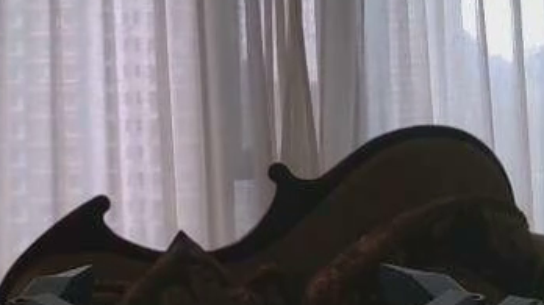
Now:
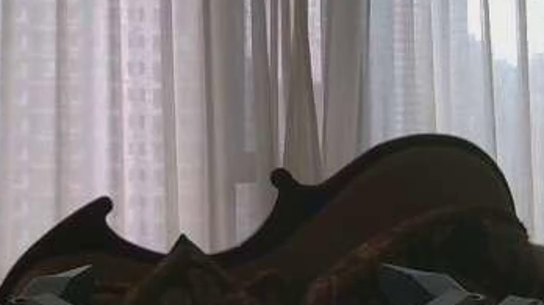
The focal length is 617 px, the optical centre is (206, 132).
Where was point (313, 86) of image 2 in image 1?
[309, 83]
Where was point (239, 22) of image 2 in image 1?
[234, 19]
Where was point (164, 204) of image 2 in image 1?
[163, 202]
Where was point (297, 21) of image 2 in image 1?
[292, 16]
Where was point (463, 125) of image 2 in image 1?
[460, 117]
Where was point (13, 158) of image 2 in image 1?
[9, 160]
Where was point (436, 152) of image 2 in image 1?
[434, 144]
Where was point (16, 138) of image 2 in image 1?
[11, 140]
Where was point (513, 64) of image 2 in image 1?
[509, 56]
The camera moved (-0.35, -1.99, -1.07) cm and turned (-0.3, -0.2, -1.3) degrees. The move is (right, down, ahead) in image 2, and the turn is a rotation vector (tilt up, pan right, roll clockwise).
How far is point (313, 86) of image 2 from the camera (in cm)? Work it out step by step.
In image 1: (309, 83)
Lens distortion: small
Corrected for the turn = (309, 83) rotated by (0.3, 0.2, 1.3) degrees = (312, 82)
Disparity in y = 82 - 86 = -4 px, too small to triangulate
Estimated depth ≈ 257.5 cm
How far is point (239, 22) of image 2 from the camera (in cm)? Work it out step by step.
In image 1: (234, 19)
Lens distortion: small
Corrected for the turn = (234, 19) rotated by (0.3, 0.2, 1.3) degrees = (239, 16)
Disparity in y = 16 - 22 = -6 px, too small to triangulate
Estimated depth ≈ 253.1 cm
